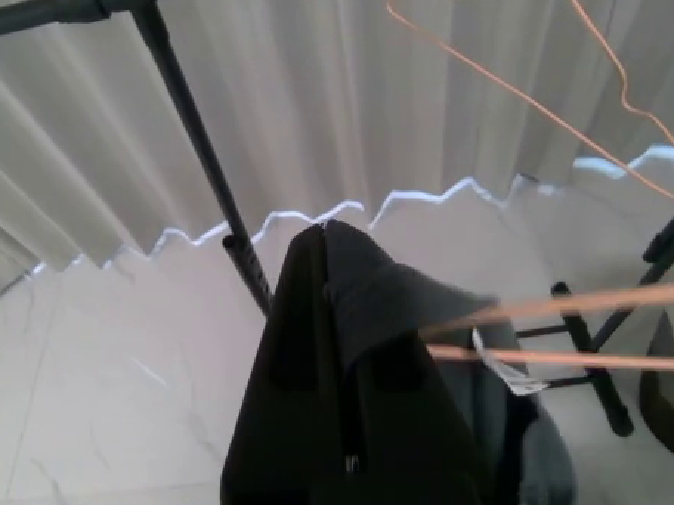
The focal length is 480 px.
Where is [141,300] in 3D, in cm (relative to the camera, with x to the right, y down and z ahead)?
(-63.1, 15.5, 148.8)

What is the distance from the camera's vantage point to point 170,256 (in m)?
1.564

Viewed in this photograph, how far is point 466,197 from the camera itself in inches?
62.72

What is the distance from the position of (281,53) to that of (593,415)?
113.5cm

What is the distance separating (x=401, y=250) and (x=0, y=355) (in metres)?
1.315

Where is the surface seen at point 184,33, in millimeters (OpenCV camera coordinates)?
(-334, -481, 1018)

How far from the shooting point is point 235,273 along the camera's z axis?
4.948ft

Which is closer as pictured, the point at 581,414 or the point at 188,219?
the point at 581,414

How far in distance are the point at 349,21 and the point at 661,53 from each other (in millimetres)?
771

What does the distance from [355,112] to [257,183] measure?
398mm

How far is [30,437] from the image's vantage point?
4.224 ft

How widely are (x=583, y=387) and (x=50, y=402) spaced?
4.787 ft

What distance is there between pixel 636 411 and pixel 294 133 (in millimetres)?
1080

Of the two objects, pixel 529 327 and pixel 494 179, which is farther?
pixel 494 179

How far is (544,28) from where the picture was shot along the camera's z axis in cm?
111.8

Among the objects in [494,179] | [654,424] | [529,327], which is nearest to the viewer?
[654,424]

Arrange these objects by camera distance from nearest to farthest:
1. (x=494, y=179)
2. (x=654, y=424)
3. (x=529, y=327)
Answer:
(x=654, y=424) → (x=529, y=327) → (x=494, y=179)

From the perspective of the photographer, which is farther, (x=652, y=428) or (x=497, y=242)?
(x=497, y=242)

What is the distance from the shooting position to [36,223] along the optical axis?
1.394 m

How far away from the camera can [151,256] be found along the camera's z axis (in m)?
1.569

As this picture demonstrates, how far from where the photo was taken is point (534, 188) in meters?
1.586

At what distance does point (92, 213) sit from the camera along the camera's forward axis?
142.2 centimetres

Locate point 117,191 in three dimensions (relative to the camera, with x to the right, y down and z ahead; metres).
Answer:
(-0.655, -0.184, 1.371)
